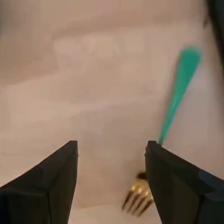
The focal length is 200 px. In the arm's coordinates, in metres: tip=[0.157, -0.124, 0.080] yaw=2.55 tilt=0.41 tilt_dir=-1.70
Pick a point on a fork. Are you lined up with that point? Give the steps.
Fork: at (175, 99)
Where the gripper would land: (121, 132)
Offset right in the picture ≈ 0.052 m
Offset up in the picture ≈ 0.032 m
Picture right, in the arm's axes = (cos(yaw), sin(yaw)) = (cos(2.55), sin(2.55)) = (-0.830, 0.558)
Picture up, in the arm's axes = (-sin(yaw), cos(yaw)) = (-0.558, -0.830)
Move = offset right × picture right + offset up × picture up = 0.052 × (-0.830, 0.558) + 0.032 × (-0.558, -0.830) = (-0.061, 0.002) m
New position = tip + move = (0.157, -0.124) + (-0.061, 0.002) = (0.096, -0.122) m
Length of the move = √((-0.061)² + 0.002²) = 0.061 m
Lined up (within 0.02 m)? 0.061 ≥ 0.02, so no
